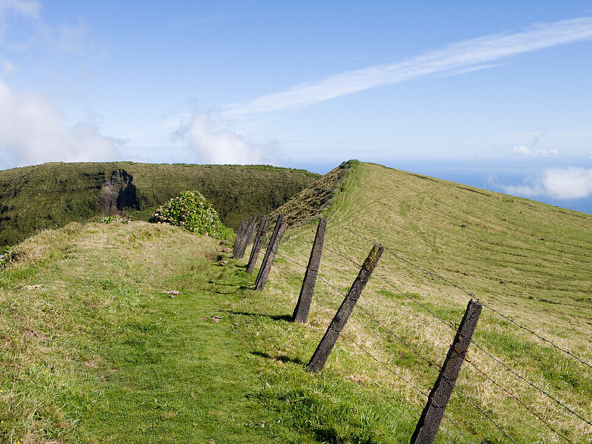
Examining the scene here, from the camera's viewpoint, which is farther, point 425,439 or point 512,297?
point 512,297

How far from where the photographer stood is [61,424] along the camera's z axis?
5.95 metres

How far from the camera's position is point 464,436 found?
737 cm

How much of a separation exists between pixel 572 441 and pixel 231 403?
7694mm

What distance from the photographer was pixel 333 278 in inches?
877

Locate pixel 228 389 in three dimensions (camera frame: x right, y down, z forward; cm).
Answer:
(-138, 344, 770)

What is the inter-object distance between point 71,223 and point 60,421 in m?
20.9

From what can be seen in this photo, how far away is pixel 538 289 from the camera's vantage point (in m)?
32.1

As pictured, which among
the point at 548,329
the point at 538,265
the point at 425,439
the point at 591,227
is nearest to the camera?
the point at 425,439

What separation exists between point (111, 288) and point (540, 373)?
14.7 m

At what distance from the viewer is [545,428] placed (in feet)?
29.7

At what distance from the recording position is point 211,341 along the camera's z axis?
1002 centimetres

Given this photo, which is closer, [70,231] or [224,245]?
[70,231]

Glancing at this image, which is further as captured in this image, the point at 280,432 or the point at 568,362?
the point at 568,362

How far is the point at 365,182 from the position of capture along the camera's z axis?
57968 mm

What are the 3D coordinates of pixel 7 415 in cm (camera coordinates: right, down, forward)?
(-428, 288, 551)

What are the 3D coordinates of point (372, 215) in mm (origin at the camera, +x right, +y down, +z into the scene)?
(9513, -742, 46981)

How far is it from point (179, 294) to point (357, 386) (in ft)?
27.2

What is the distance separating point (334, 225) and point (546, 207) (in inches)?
1428

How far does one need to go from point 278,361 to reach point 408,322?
299 inches

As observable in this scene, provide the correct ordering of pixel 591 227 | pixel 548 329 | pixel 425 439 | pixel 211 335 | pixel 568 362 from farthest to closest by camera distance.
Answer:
pixel 591 227, pixel 548 329, pixel 568 362, pixel 211 335, pixel 425 439

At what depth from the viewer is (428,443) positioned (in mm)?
6147

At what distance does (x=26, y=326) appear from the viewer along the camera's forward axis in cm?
866
